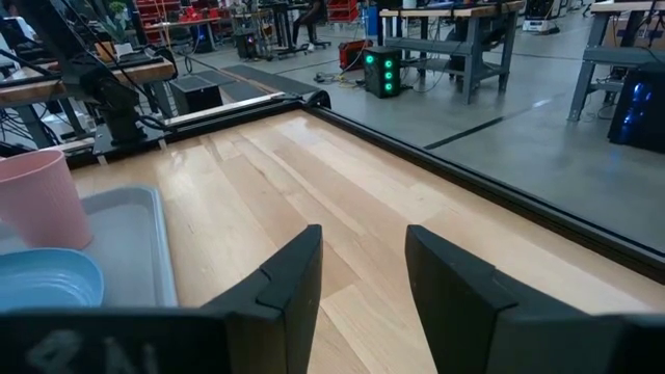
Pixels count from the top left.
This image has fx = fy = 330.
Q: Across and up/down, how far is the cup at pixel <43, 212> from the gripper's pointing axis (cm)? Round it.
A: left 31 cm and down 9 cm
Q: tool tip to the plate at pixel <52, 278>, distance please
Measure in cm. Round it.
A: approximately 37 cm
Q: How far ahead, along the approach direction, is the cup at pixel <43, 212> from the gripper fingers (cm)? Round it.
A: approximately 21 cm
